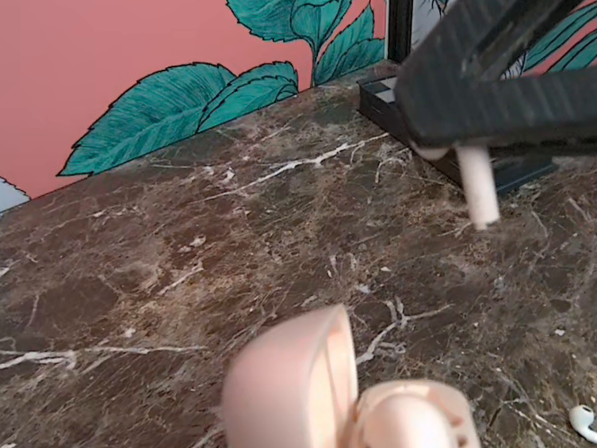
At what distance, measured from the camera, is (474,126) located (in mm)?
96

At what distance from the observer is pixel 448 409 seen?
7.7 cm

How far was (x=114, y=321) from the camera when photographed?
1.496 feet

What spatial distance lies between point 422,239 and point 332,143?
0.654 feet

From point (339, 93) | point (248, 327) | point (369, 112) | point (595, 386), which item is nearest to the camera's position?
point (595, 386)

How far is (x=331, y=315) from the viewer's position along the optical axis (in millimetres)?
92

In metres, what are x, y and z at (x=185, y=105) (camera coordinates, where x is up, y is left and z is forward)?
(0.138, 0.132, 0.718)

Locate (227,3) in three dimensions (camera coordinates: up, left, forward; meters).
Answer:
(0.254, 0.080, 0.702)

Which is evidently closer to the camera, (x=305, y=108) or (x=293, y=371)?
(x=293, y=371)

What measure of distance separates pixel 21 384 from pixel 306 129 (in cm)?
39.9

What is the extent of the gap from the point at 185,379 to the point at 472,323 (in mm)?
221

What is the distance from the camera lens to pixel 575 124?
8.7 cm

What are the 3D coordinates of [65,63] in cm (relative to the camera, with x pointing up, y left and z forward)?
(15.3, 22.9, 61.4)

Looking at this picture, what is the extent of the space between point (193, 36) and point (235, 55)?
0.064 meters

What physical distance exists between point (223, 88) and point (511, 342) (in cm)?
50.3

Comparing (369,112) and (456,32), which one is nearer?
(456,32)

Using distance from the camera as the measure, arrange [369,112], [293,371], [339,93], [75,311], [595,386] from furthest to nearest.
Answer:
1. [339,93]
2. [369,112]
3. [75,311]
4. [595,386]
5. [293,371]

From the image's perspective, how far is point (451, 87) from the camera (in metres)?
0.099

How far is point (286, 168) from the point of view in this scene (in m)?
0.617

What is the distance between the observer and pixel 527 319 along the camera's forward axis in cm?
41.0

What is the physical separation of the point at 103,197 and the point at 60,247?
2.97 inches

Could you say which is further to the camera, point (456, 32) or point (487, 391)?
point (487, 391)

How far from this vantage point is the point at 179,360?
1.377ft
